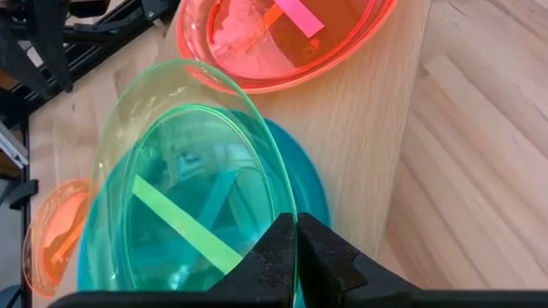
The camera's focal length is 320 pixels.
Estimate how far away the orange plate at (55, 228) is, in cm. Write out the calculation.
True span ≈ 15.7 cm
Edge pixels: (30, 286), (77, 179)
Span in the image = √((77 - 30)² + (286 - 179)²) = 117 px
Distance = focal length × true span / span in the image = 320 × 15.7 / 117 = 42.9 cm
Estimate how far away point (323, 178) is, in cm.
16.8
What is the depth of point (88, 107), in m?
0.510
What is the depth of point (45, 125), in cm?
53.9
